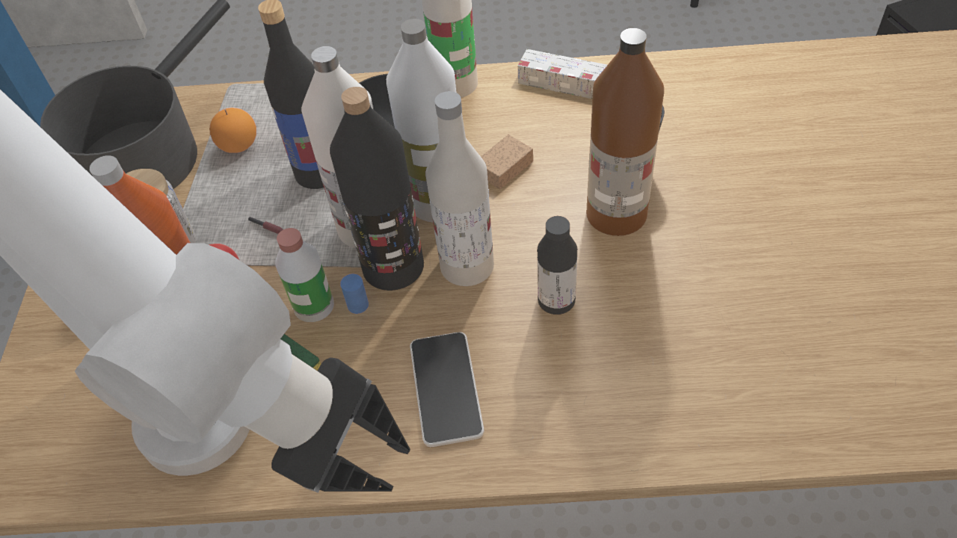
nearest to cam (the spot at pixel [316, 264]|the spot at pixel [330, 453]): the spot at pixel [330, 453]
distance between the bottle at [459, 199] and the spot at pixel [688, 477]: 42 cm
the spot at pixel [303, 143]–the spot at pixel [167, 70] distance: 29 cm
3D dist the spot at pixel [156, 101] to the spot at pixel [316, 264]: 51 cm
